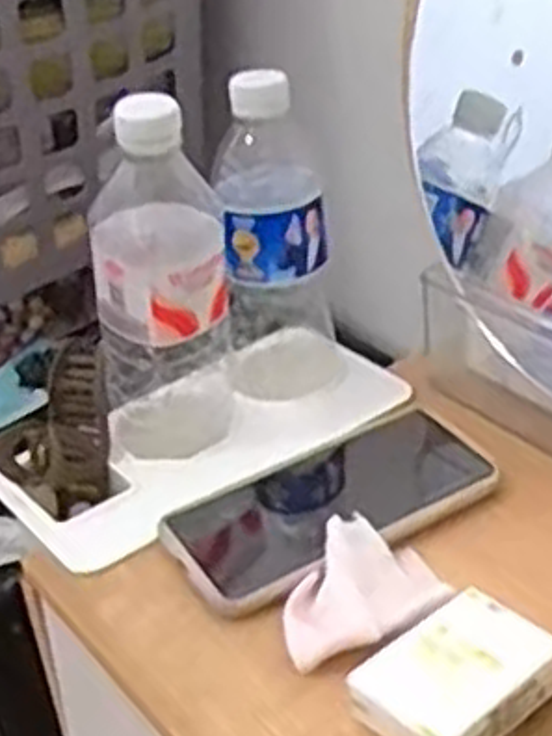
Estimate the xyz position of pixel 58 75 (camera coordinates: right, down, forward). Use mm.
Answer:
(-153, -207, 816)

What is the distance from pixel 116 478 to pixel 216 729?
18.5 cm

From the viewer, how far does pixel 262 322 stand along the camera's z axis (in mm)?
683

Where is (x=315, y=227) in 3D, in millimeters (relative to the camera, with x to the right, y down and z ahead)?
(22, -79, 648)

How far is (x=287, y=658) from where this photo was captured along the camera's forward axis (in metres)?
0.521

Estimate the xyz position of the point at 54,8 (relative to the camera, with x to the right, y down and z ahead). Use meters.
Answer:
(-0.151, -0.245, 0.787)

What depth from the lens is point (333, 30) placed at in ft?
2.584

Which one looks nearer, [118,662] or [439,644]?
[439,644]

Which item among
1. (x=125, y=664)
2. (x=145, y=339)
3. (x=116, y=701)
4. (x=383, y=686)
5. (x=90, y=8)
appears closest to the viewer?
(x=383, y=686)

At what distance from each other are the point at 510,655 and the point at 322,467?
0.843 ft

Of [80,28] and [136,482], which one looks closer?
[136,482]

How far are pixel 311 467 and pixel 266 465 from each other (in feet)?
0.290

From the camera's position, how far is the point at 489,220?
76.8cm

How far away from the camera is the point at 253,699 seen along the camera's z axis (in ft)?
1.667

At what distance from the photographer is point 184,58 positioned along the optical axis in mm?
888

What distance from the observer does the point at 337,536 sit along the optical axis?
0.564 m

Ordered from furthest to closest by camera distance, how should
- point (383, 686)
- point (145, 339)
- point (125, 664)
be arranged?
1. point (145, 339)
2. point (125, 664)
3. point (383, 686)

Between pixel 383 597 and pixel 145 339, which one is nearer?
pixel 383 597

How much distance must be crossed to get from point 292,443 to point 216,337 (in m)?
0.072

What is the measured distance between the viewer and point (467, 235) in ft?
2.409

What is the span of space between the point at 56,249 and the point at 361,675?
1.694 ft

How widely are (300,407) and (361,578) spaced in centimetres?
15.7

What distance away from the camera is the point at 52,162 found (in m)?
0.855
